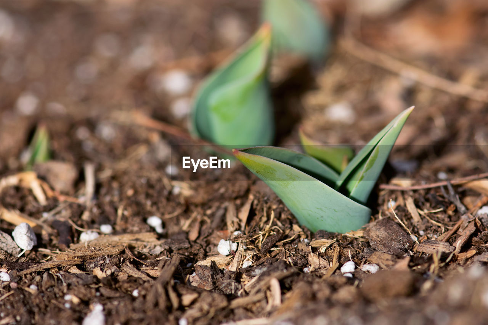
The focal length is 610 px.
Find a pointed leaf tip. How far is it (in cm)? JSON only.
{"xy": [371, 161], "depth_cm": 23.8}
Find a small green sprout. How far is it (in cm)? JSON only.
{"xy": [324, 181], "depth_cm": 25.6}
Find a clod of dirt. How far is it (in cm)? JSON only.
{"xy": [388, 285], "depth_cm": 21.0}
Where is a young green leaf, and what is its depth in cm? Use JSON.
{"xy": [305, 194], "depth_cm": 24.3}
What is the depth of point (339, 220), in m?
0.254
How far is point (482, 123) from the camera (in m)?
0.329
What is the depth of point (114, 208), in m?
0.293
